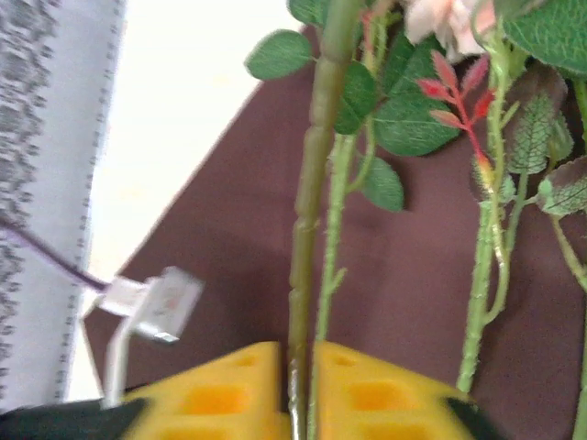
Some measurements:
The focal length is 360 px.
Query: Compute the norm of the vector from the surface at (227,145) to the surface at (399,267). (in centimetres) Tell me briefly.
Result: The surface at (399,267) lies at a distance from the surface at (227,145) of about 17 centimetres.
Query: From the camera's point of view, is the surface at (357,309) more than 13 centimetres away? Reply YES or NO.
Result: YES.
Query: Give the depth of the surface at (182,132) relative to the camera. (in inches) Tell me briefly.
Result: The camera is separated from the surface at (182,132) by 13 inches.
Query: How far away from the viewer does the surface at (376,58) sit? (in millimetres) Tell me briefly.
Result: From the viewpoint of this photo, the surface at (376,58) is 174 millimetres away.
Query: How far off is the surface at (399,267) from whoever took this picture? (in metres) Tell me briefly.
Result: The distance from the camera to the surface at (399,267) is 0.20 metres.
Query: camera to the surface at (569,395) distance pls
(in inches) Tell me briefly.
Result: Measured from the camera, the surface at (569,395) is 6 inches away.
